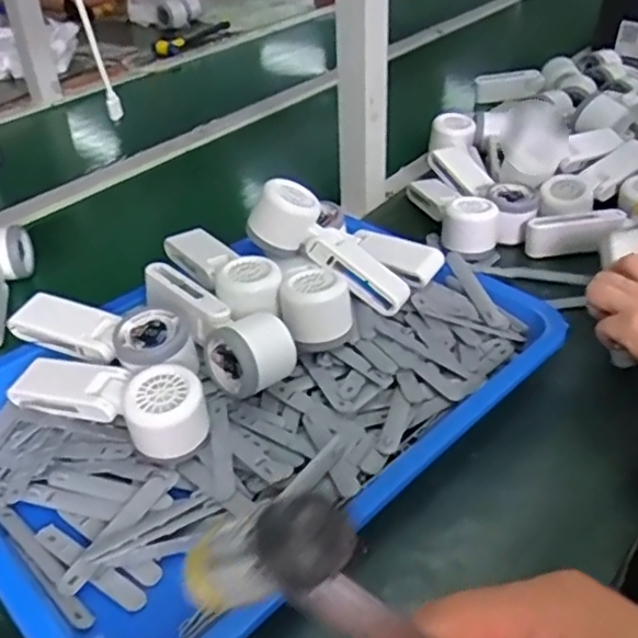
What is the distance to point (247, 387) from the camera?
0.524 metres

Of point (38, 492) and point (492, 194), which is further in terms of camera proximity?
point (492, 194)

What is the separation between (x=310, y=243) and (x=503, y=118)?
1.546ft

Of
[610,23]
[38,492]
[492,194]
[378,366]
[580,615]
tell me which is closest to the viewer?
[580,615]

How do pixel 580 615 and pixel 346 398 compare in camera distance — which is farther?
pixel 346 398

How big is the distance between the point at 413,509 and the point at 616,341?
205mm

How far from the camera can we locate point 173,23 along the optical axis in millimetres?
1716

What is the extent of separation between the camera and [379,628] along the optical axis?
198 mm

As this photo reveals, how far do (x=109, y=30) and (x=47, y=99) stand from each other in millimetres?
907

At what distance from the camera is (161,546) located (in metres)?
0.440

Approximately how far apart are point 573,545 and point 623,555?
1.35 inches

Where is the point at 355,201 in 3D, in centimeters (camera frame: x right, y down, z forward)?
(4.5, -14.4, 82.3)

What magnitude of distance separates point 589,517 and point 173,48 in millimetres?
1359

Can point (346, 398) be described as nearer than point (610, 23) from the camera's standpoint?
Yes

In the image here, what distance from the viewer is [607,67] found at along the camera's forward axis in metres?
1.125

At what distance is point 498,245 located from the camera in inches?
30.10

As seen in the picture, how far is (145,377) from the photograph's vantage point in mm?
497

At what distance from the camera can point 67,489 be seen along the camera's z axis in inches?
19.20

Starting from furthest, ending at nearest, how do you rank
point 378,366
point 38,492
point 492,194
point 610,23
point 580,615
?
point 610,23 → point 492,194 → point 378,366 → point 38,492 → point 580,615

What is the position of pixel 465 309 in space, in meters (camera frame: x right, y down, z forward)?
(0.137, -0.009, 0.630)

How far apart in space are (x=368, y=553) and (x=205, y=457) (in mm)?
139

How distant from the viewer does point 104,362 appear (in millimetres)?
548

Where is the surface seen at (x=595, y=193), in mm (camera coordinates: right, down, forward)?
(314, -142, 766)
